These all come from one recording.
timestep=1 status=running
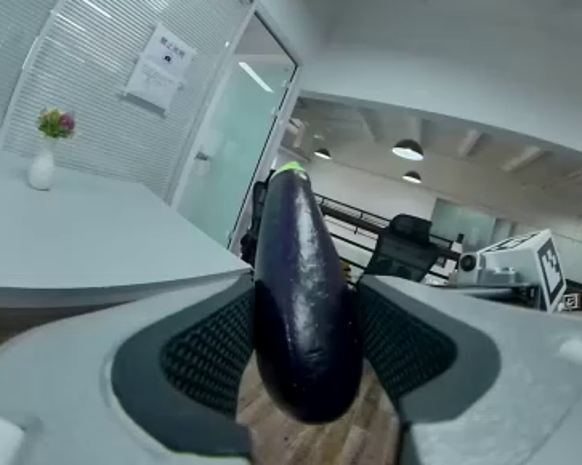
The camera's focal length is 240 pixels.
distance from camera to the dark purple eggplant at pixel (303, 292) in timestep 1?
0.11 metres

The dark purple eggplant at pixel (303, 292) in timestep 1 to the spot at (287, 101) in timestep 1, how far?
3.06 metres

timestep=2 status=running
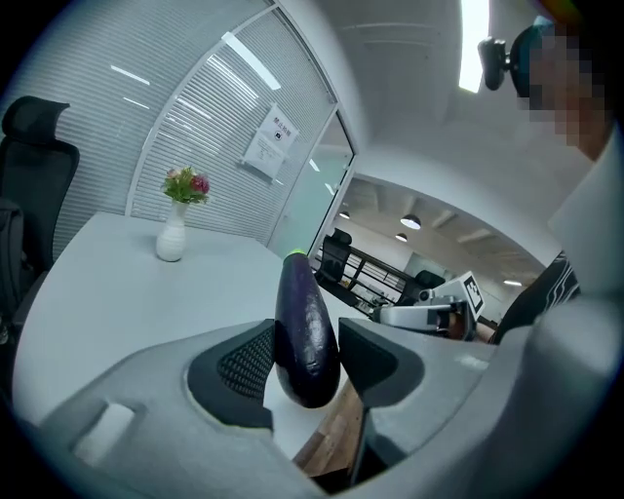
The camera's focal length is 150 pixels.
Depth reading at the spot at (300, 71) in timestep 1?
2.62 metres

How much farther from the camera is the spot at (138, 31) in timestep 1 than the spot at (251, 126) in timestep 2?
0.24 metres

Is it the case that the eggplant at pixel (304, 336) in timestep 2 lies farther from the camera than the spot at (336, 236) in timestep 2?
no

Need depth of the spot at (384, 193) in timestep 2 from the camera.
5.83 metres

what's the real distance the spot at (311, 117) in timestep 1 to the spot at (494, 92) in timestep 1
5.08 metres

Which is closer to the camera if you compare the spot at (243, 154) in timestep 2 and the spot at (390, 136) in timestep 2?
the spot at (243, 154) in timestep 2

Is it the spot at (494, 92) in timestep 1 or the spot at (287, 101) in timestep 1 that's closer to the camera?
the spot at (494, 92) in timestep 1

